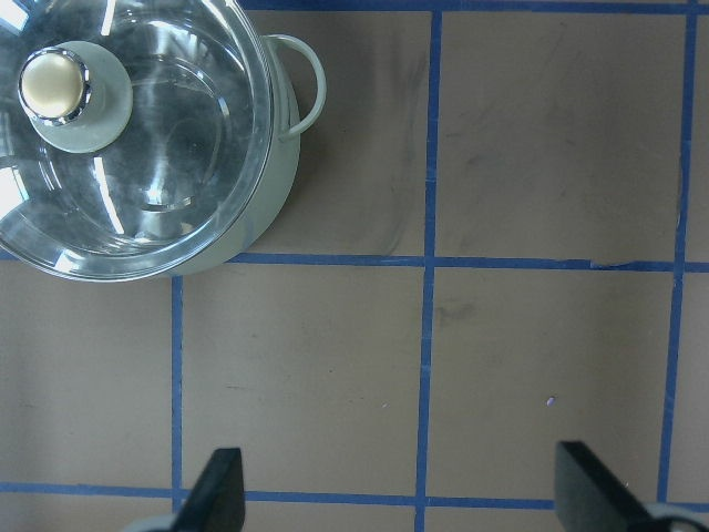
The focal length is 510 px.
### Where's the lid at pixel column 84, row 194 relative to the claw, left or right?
left

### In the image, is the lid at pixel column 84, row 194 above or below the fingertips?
above

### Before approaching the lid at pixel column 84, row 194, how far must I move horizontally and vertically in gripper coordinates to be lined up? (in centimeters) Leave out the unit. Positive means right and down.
[-22.7, -9.2]

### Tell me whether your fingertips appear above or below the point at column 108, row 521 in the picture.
above

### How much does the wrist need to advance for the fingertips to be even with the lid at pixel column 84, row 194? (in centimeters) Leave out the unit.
25.1

